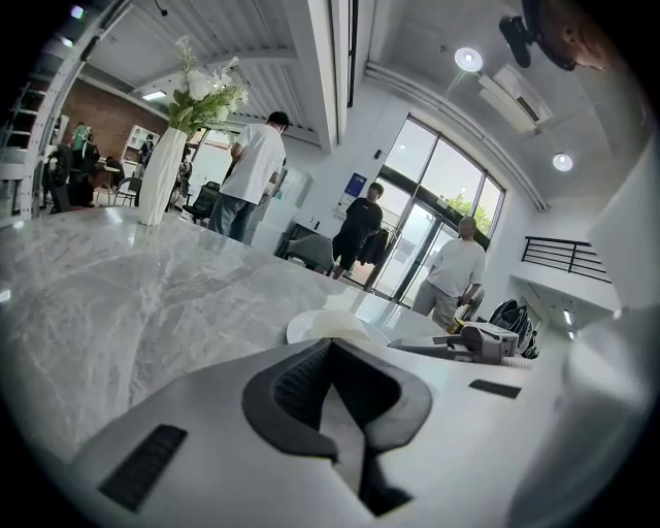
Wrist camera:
Operator: I want the one farther from the camera, the spot at [351, 227] or the spot at [310, 202].
Robot: The spot at [310, 202].
Operator: Checking: how far is the spot at [456, 286] from my camera right now (cm)? A rough figure will do.
Robot: About 138 centimeters.
Operator: How long would a straight line from the spot at [310, 202] to the spot at [456, 286] be (cm)? A rough figure will do.
Robot: About 277 centimeters.
Operator: Need to know how much deeper the spot at [221, 163] is than the spot at [474, 278]. Use cm. A rough figure will do.
Robot: About 175 centimeters.
Operator: What distance is there between the spot at [474, 278] and the spot at [453, 251] (cm)? A rough figure will do.
Robot: About 39 centimeters.
Operator: I'm wondering how far the spot at [221, 163] is from the spot at [363, 286]. Use cm. A rough figure will do.
Robot: About 467 centimeters.
Operator: Camera-to-spot at [453, 251] range (cm)? A rough figure will do.
Robot: About 150 centimeters.
